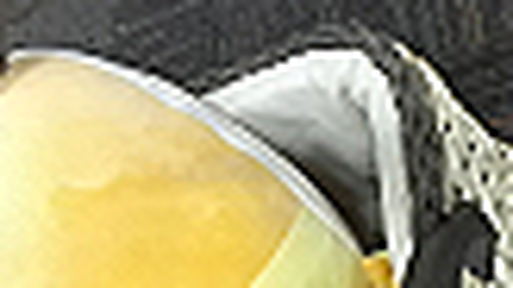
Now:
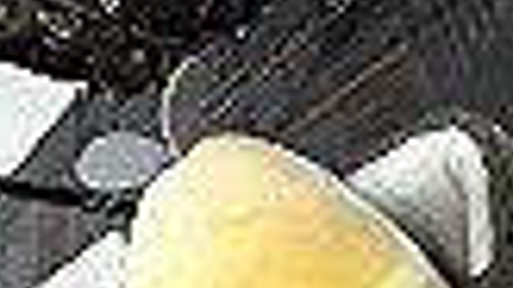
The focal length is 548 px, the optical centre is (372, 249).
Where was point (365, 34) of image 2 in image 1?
out of view
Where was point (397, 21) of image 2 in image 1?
out of view
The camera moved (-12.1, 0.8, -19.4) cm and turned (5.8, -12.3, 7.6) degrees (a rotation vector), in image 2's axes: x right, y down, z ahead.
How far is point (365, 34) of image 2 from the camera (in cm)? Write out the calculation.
Match in image 1: out of view, so can't triangulate
Depth by eye ≈ 78.7 cm
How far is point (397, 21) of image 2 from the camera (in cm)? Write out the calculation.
Match in image 1: out of view, so can't triangulate
Depth by eye ≈ 75.0 cm
